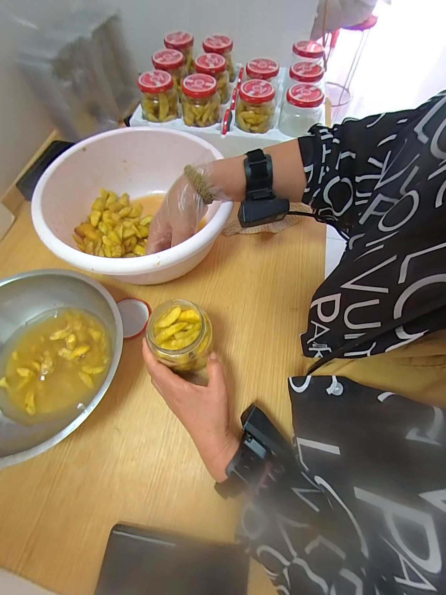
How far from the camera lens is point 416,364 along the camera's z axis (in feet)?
0.604

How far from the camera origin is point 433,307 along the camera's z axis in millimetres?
168

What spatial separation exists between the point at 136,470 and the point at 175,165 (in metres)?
0.523

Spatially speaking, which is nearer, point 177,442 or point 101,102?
point 177,442

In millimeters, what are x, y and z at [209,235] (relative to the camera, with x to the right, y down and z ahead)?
(-18, -87, 336)

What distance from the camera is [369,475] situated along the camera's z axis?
6.69 inches

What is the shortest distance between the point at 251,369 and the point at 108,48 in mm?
807

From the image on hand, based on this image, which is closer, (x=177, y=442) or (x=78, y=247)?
(x=177, y=442)

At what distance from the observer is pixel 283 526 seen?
246 millimetres

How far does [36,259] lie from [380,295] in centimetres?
53.7

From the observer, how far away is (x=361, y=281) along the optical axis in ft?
0.750

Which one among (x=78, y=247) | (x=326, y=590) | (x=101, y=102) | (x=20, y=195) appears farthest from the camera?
(x=101, y=102)

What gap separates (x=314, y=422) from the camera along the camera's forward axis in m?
0.217

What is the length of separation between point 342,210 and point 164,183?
1.232 feet

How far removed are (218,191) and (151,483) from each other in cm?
40.0

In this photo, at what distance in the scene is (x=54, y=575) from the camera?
0.897ft

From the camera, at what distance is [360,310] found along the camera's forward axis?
22.0 centimetres

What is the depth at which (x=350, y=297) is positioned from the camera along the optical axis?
0.758ft

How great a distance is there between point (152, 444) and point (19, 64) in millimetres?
709

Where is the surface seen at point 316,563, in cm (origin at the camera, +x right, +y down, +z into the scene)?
(9.0, 25.5, 22.9)

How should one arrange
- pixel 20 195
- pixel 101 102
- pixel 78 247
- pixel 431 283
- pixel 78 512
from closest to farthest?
pixel 431 283
pixel 78 512
pixel 78 247
pixel 20 195
pixel 101 102

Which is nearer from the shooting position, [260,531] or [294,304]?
[260,531]

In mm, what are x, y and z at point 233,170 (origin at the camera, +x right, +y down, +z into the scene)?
(14, -170, 318)
